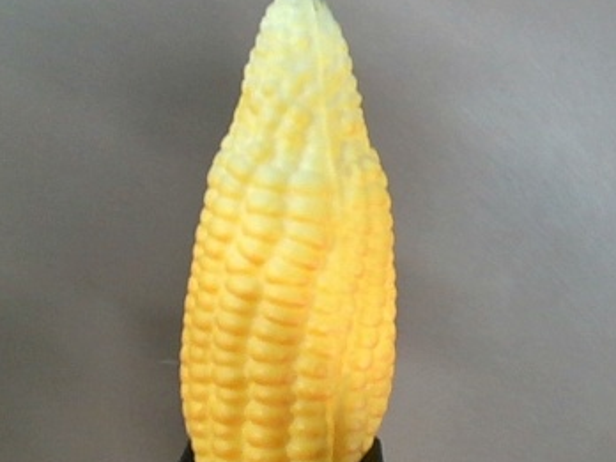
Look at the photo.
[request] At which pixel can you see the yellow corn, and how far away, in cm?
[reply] column 291, row 310, 12.1 cm
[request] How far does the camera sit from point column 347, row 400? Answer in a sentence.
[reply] Point column 347, row 400 sits about 13.1 cm away.
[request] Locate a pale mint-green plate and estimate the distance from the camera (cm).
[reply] I'd need a view that shows the pale mint-green plate, and this one doesn't.
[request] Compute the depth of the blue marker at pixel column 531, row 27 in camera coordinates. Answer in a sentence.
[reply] No blue marker in view, so I can't say.
